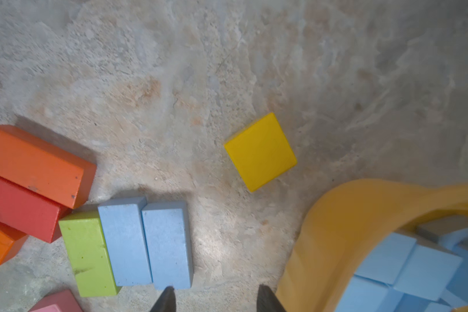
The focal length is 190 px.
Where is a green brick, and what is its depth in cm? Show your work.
Position in the image: (87, 254)
Endpoints: (70, 261), (107, 250)
Apparent size = sqrt((107 - 70)**2 + (261 - 250)**2) = 39 px
Actual size ~ 3.0 cm
Depth = focal length * actual size / apparent size = 190 * 3.0 / 39 = 14.6 cm
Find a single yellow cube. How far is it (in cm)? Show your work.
Position in the image: (261, 152)
Endpoints: (236, 167), (286, 138)
Apparent size = sqrt((286 - 236)**2 + (167 - 138)**2) = 58 px
Actual size ~ 3.1 cm
Depth = focal length * actual size / apparent size = 190 * 3.1 / 58 = 10.2 cm
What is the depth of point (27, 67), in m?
0.128
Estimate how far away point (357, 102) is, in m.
0.126
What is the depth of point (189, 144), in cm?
13.6
